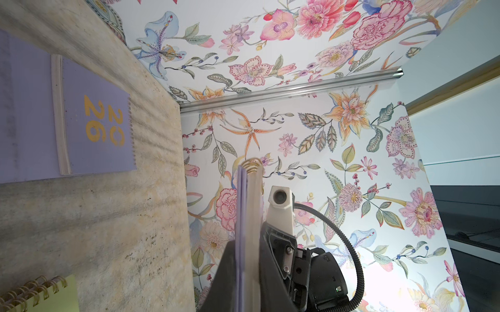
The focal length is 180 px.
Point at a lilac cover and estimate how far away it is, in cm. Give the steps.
Location: (94, 157)
Opposite edges: (93, 73), (103, 172)
Size in the image = sqrt((103 - 93)^2 + (172 - 73)^2) = 100 px
Real size ≈ 15.1 cm
Distance from the camera = focal length * real size / size in the image = 180 * 15.1 / 100 = 27.2 cm
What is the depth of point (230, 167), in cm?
72.5
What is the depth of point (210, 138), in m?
0.748
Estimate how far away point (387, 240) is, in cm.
65.8
